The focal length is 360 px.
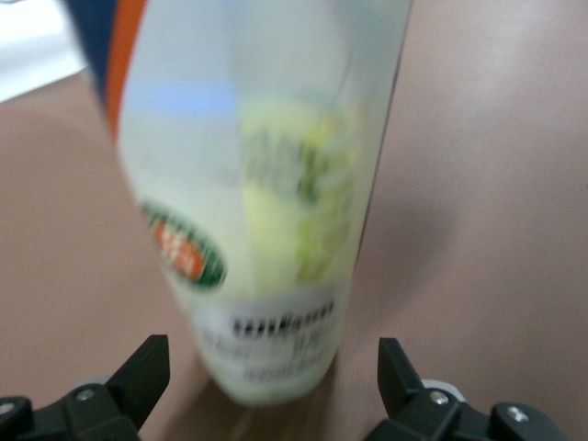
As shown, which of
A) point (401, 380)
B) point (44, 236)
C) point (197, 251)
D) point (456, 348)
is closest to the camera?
point (197, 251)

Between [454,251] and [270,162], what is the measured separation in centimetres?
20.2

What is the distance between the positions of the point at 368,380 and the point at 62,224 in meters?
0.23

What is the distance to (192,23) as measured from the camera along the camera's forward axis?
63 millimetres

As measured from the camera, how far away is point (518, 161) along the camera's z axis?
1.044 feet

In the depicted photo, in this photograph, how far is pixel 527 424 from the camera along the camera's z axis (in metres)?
0.09

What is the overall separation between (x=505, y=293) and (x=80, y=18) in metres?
0.24

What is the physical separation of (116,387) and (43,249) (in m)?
0.18

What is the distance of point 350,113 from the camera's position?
8.3cm

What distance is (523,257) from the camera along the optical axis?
241 mm

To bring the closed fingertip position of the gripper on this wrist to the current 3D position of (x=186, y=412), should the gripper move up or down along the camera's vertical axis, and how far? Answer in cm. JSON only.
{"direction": "down", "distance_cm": 2.9}

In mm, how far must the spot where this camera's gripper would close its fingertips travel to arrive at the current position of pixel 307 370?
23

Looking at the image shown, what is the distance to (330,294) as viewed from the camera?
119 mm

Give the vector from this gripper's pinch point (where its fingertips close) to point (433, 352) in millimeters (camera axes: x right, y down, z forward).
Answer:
(85, 8, 29)

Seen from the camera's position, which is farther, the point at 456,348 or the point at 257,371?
the point at 456,348

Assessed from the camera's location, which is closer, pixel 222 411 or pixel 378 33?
pixel 378 33

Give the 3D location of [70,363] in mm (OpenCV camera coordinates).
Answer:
(-120, 74, 187)

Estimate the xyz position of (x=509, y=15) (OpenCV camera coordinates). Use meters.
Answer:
(0.373, -0.368, 0.620)

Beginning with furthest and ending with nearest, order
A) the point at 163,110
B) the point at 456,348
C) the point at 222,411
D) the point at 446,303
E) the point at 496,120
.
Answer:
the point at 496,120
the point at 446,303
the point at 456,348
the point at 222,411
the point at 163,110

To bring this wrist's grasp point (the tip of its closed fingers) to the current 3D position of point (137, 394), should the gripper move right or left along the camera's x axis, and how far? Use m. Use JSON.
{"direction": "left", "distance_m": 0.044}

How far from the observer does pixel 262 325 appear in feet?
0.38

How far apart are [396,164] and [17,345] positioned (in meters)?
0.29

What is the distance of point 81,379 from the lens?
7.12 inches

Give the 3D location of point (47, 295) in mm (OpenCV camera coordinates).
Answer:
(-153, 43, 216)

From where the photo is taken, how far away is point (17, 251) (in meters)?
0.24

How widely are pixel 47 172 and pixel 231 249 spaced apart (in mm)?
288
